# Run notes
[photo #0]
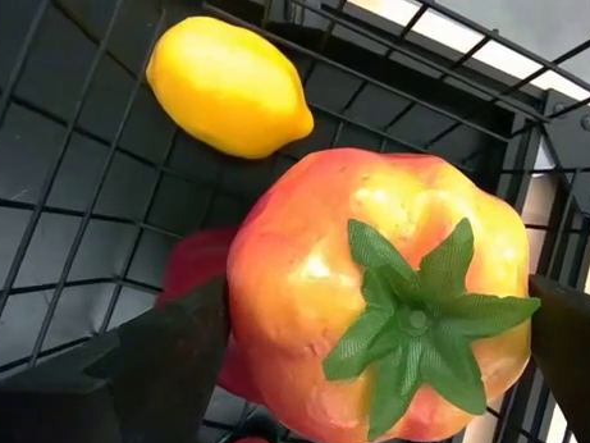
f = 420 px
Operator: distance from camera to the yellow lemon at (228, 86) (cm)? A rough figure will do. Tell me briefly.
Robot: Close to 17 cm.
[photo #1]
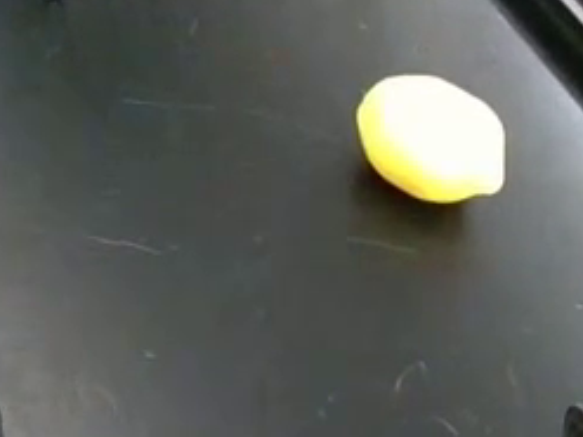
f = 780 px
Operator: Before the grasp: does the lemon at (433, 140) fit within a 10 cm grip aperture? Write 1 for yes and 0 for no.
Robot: 1
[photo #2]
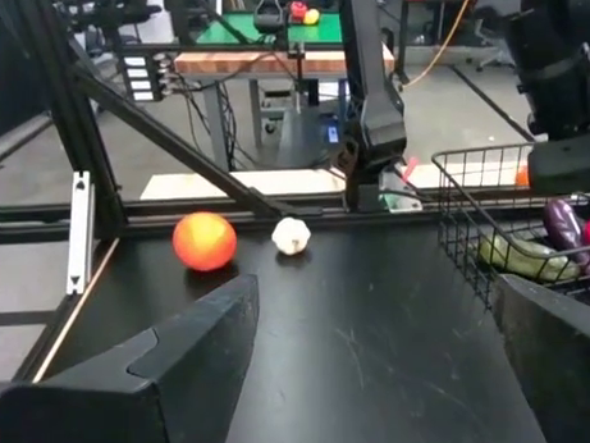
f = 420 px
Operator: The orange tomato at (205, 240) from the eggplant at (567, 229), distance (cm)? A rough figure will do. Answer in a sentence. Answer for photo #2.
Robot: That's roughly 46 cm.
